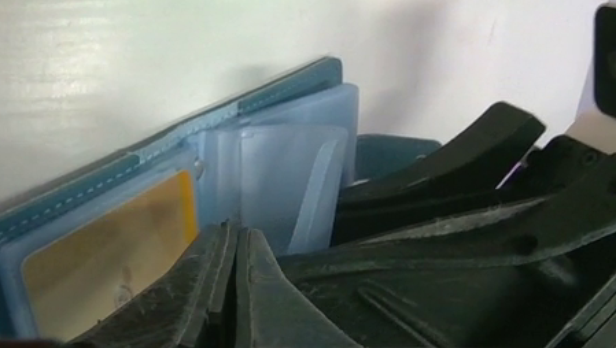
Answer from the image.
Looking through the camera, pixel 612,229 is about 16cm away.
Measured from the camera, the farther of pixel 141,115 and pixel 206,330 is pixel 141,115.
Depth comparison of pixel 583,74 and pixel 113,136: the farther is pixel 583,74.
Looking through the camera, pixel 572,289 is about 17cm away.
The scene depth at pixel 406,319 is 17cm.
As the crow flies, pixel 612,229 to pixel 113,136 is 13cm.
Pixel 206,330 and pixel 141,115 sit about 9cm from each other.
Straight-line distance, pixel 406,319 to pixel 572,289: 5cm.
